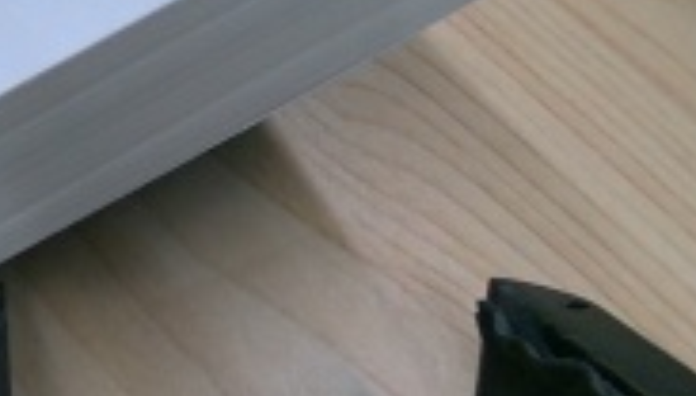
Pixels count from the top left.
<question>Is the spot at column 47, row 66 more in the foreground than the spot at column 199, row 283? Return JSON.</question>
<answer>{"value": true}</answer>
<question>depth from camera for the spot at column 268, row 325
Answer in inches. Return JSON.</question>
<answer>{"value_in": 4.7}</answer>
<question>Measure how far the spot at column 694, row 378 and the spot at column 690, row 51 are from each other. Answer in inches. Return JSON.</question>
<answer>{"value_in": 4.8}</answer>
